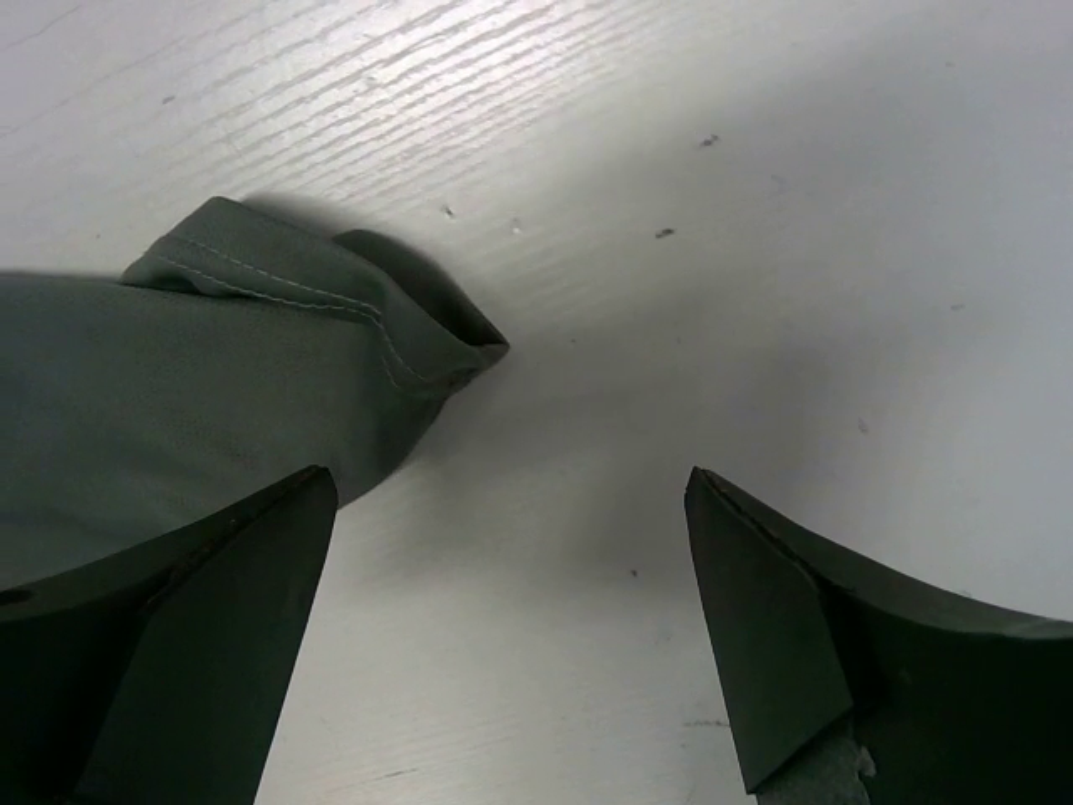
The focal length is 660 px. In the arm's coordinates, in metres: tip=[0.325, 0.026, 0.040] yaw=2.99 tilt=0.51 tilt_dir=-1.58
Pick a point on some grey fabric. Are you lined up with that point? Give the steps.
Grey fabric: at (255, 353)
Going straight down, the gripper lands at: (523, 431)
Gap right in the picture ≈ -0.070 m
Gap up in the picture ≈ 0.021 m
Picture right, in the arm's axes = (cos(yaw), sin(yaw)) = (cos(2.99), sin(2.99)) = (-0.989, 0.151)
Picture up, in the arm's axes = (-sin(yaw), cos(yaw)) = (-0.151, -0.989)
Move = gap right × picture right + gap up × picture up = -0.070 × (-0.989, 0.151) + 0.021 × (-0.151, -0.989) = (0.066, -0.031) m
Goal = tip + move = (0.325, 0.026) + (0.066, -0.031) = (0.391, -0.005) m
Length of the move = √(0.066² + (-0.031)²) = 0.073 m
Lined up (within 0.02 m)? 0.073 ≥ 0.02, so no
